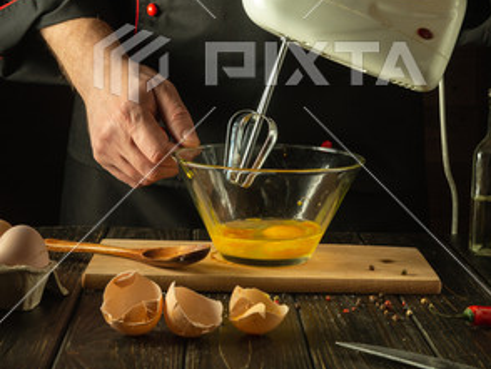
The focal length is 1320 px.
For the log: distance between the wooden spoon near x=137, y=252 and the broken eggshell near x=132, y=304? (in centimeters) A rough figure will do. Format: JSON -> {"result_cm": 14}
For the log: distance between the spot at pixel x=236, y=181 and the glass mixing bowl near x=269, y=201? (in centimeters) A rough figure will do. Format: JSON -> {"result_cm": 4}
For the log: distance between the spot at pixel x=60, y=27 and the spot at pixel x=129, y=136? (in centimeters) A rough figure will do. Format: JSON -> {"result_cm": 19}
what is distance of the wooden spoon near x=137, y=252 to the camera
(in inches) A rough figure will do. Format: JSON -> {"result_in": 47}
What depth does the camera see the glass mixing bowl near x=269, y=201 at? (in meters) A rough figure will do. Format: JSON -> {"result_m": 1.23}
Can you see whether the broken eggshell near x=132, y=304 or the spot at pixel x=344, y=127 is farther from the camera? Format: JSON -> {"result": "spot at pixel x=344, y=127"}
